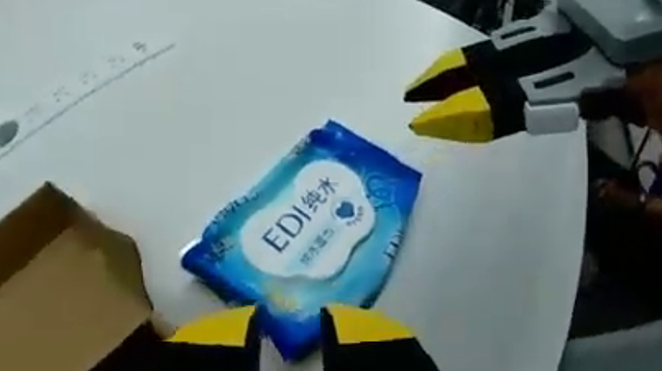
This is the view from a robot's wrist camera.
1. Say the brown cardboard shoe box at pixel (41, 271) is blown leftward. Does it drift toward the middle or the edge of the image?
the edge
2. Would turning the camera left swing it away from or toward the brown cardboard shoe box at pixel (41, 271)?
toward
